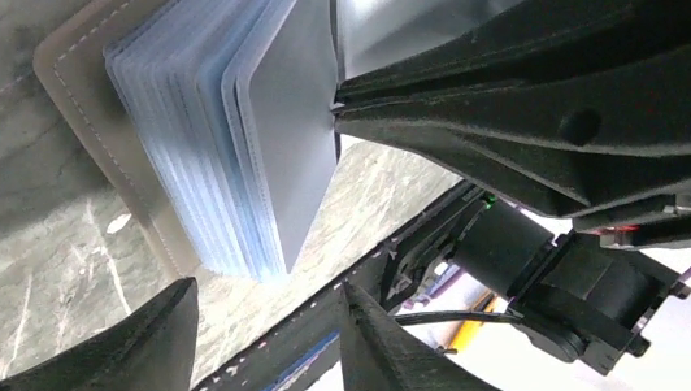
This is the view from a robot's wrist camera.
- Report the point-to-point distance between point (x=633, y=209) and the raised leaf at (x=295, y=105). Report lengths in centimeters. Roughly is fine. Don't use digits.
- Nine centimetres
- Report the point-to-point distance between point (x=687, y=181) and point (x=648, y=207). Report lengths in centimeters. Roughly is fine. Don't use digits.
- Two centimetres
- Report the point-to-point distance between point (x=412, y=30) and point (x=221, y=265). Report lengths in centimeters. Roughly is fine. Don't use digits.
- Ten centimetres
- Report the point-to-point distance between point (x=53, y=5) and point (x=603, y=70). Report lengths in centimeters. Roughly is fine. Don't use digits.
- Twelve centimetres
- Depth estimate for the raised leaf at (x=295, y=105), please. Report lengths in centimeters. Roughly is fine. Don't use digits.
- Fifteen centimetres
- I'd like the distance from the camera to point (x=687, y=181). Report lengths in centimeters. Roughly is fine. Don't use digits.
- Thirteen centimetres
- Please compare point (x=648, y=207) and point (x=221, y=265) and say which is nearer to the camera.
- Point (x=648, y=207)
